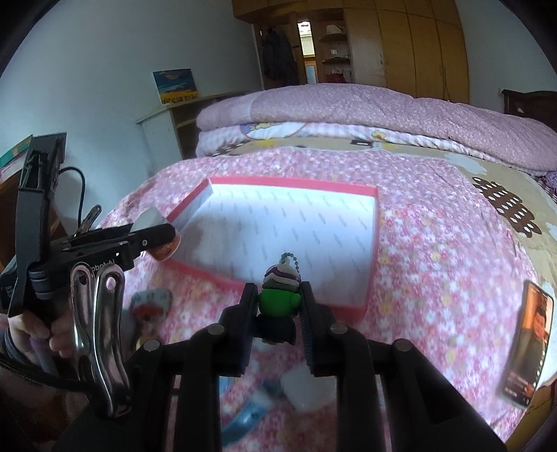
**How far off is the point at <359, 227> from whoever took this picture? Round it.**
25 centimeters

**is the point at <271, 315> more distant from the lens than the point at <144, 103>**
no

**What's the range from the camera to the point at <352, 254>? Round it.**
23 centimeters

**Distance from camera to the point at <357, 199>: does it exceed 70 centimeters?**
no

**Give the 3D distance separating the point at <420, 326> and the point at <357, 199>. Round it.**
19 centimeters

